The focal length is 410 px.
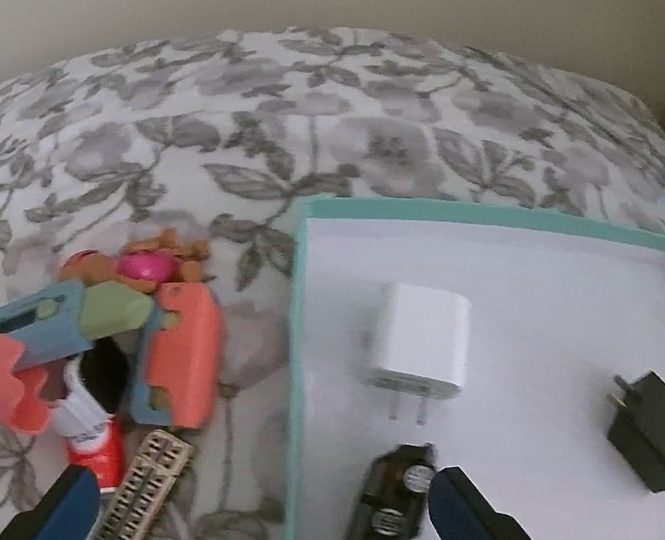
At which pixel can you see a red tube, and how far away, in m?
[94,447], 0.146 m

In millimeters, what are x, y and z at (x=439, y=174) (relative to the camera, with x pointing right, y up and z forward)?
(71, 64, 261)

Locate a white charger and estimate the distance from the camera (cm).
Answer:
(418, 346), 16.6 cm

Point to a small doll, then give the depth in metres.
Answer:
[145,262], 0.182 metres

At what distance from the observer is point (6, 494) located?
0.141m

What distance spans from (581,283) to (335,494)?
18.6 centimetres

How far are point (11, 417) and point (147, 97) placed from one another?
0.291 m

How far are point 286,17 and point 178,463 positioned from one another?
43.8cm

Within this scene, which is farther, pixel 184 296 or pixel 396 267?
pixel 396 267

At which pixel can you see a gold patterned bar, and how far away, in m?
(138, 513), 0.136 m

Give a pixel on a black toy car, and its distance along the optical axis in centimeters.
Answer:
(387, 527), 12.5 centimeters

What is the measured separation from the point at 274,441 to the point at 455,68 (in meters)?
0.347

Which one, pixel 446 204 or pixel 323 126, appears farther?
pixel 323 126

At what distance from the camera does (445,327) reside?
0.171 metres

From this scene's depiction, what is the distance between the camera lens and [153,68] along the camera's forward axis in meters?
0.340

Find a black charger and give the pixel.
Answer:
[656, 433]

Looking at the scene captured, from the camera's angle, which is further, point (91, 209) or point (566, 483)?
point (91, 209)

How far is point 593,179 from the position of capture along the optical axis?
0.899 feet

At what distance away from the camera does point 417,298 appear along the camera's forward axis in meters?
0.177

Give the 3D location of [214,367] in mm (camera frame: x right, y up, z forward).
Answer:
(-52, -43, 175)

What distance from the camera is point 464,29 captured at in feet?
1.292

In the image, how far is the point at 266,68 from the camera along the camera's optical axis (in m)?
0.328

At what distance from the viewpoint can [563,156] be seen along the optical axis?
28.5cm
